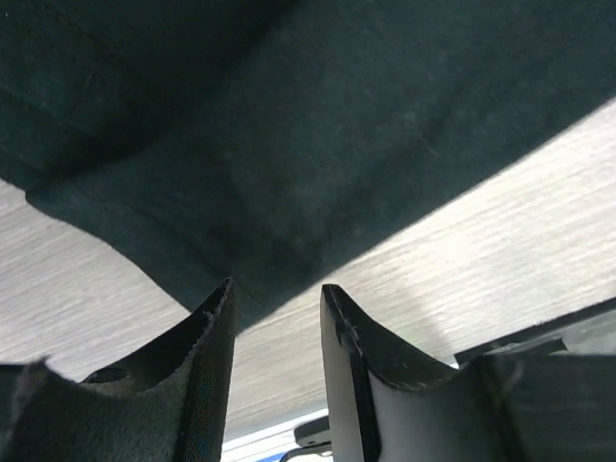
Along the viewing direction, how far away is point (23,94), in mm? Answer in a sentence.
The range from the camera to point (23,94) is 104 mm.
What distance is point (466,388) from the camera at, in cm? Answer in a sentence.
Along the camera's viewing axis, point (466,388) is 4.0 cm out.
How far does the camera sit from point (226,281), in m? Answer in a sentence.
From the lens, point (226,281) is about 0.150 m away.
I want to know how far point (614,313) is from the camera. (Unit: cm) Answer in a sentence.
The camera is separated from point (614,313) by 28.9 cm.
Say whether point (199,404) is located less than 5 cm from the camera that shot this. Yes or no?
No
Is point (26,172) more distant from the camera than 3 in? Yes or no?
Yes
